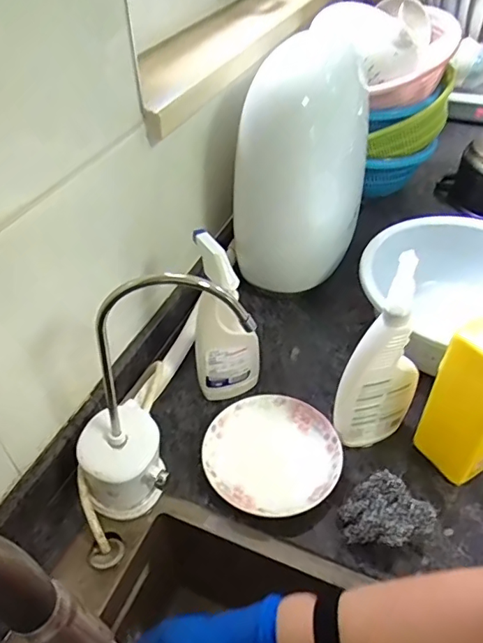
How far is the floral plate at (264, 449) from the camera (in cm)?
66.1
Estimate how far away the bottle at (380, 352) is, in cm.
60.0
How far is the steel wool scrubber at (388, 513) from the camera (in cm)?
57.6
